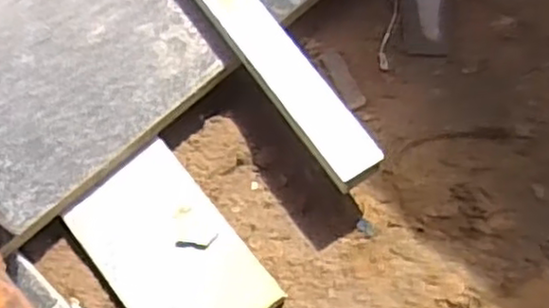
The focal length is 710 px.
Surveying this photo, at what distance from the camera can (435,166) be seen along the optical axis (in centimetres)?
62.0

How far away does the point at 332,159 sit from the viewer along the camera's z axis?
55.2 cm

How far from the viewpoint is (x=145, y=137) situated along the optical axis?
1.999 feet

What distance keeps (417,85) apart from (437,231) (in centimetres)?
14.1

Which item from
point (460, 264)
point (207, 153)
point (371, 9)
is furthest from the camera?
point (371, 9)

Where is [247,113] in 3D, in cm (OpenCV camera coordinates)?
(-2.3, -3.5, 62.9)

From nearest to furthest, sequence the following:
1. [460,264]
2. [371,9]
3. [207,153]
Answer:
[460,264]
[207,153]
[371,9]

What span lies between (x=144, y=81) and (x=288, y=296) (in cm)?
21.8

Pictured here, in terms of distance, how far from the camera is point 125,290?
567mm

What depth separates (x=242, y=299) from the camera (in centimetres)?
55.0

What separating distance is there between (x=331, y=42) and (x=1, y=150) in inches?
11.95

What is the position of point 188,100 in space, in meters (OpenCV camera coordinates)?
(-0.072, -0.045, 0.612)

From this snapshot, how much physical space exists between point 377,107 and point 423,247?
0.448ft

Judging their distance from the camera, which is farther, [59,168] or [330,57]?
[330,57]

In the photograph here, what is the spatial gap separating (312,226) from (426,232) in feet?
0.312

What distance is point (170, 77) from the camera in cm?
61.6

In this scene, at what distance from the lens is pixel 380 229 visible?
58.7 centimetres

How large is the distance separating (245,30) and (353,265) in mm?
216

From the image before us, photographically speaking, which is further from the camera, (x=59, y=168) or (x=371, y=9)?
(x=371, y=9)

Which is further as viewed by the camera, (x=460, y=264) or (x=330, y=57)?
(x=330, y=57)

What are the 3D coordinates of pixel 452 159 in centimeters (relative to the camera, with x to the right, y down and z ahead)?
(15.8, 0.4, 62.3)

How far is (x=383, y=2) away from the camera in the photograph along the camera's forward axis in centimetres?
68.8

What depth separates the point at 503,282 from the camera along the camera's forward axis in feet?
1.814
